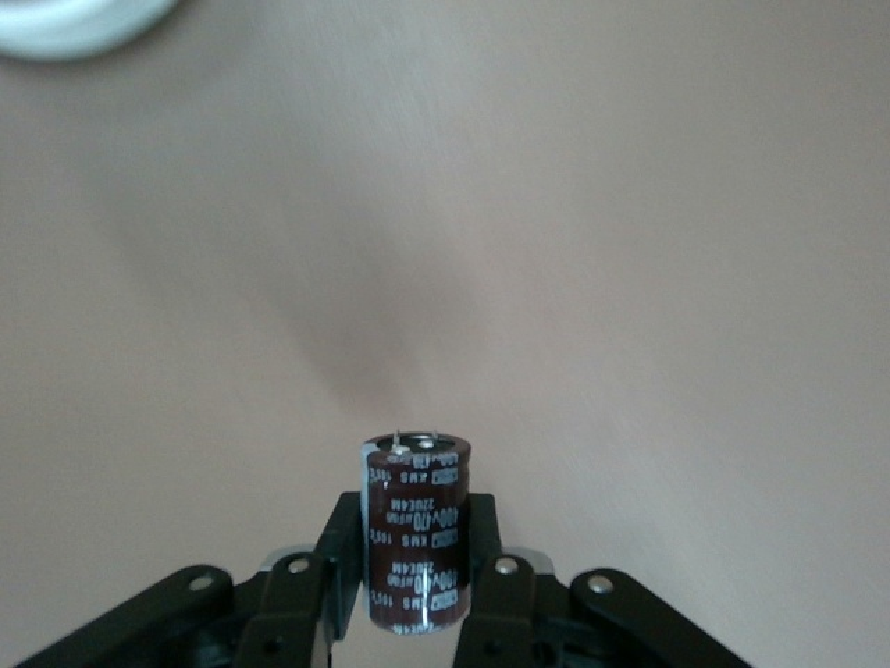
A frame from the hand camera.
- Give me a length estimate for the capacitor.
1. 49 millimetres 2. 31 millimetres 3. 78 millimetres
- 1
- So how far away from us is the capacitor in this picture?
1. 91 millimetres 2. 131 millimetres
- 2
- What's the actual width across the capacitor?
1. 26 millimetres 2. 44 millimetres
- 1
